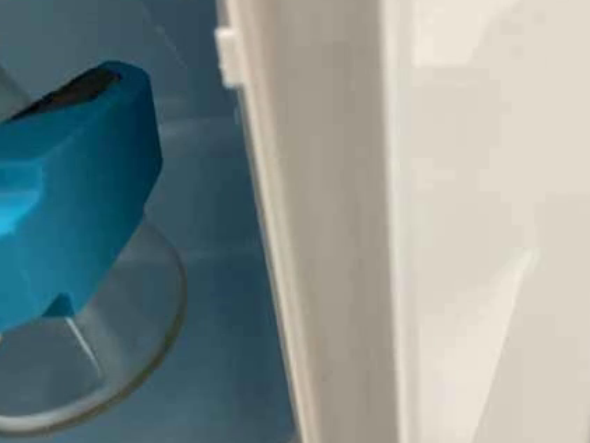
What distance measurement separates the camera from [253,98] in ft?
0.234

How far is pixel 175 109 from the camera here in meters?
0.276

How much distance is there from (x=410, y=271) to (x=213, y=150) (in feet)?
0.744

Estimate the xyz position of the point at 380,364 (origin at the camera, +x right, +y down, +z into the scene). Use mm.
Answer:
(12, 20, 85)

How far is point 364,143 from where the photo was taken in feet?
0.218

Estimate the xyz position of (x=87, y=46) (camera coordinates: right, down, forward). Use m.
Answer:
(-0.087, -0.074, 0.258)

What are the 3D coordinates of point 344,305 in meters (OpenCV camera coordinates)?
(0.007, 0.011, 0.083)

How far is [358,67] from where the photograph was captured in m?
0.062

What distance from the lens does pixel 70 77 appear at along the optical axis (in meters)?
0.264

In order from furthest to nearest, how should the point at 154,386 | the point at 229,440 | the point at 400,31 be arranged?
the point at 154,386
the point at 229,440
the point at 400,31

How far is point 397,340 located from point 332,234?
0.016m

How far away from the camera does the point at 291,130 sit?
0.233 feet

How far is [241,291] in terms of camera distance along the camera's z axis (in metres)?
0.288

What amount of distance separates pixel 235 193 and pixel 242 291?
4.9cm

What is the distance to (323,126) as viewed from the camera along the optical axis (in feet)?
0.227

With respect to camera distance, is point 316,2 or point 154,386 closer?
point 316,2

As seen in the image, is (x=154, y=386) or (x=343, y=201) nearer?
(x=343, y=201)

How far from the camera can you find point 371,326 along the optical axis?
82 millimetres

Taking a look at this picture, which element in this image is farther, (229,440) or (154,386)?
(154,386)

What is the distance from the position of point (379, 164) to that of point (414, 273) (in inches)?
0.55

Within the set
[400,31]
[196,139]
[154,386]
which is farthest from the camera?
[196,139]

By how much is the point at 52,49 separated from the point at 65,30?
1.0 centimetres
